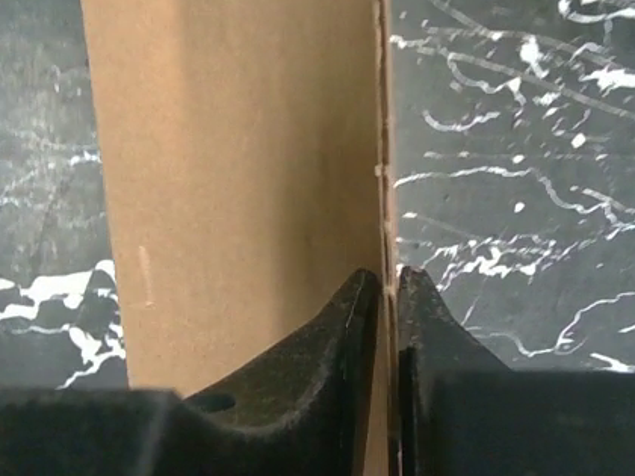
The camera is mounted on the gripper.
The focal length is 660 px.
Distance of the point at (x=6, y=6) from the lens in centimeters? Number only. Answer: 30
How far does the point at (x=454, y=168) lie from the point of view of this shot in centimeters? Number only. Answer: 34
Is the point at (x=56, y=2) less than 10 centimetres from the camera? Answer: no
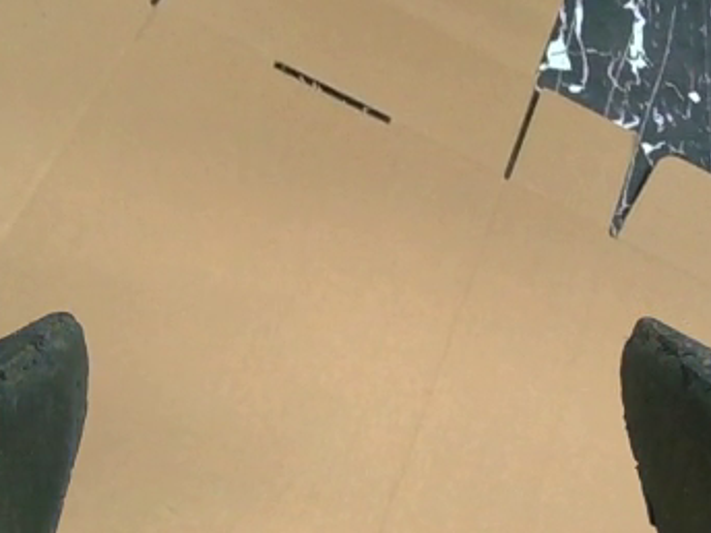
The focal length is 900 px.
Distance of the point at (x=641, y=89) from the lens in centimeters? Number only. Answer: 47
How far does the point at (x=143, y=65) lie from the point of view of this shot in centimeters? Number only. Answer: 40
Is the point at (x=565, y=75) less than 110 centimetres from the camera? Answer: yes
